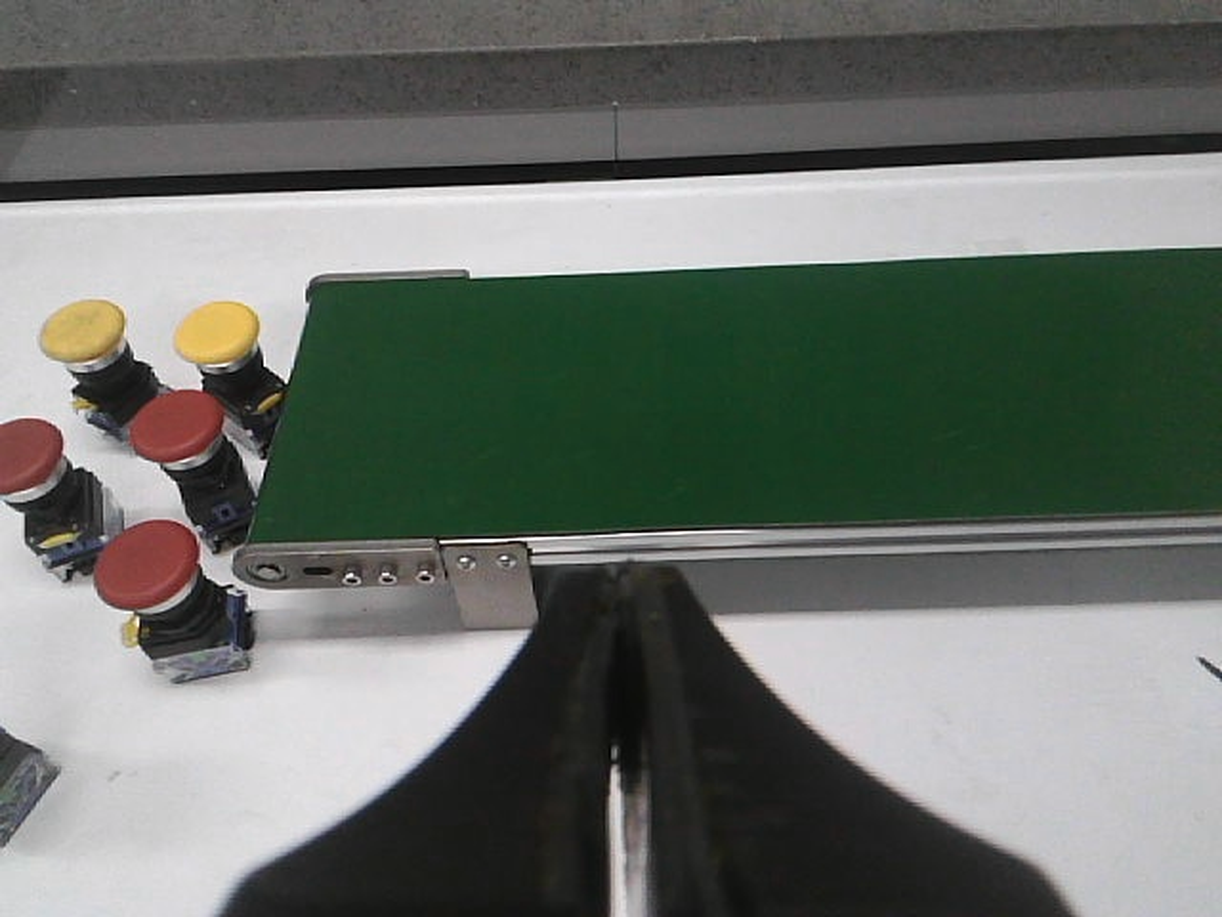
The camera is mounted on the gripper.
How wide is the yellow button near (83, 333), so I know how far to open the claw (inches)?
about 1.4 inches

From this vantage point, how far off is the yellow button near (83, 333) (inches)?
about 17.1 inches

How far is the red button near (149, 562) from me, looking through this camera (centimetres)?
about 35.6 centimetres

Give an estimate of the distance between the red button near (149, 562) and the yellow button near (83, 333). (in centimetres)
about 14.0 centimetres

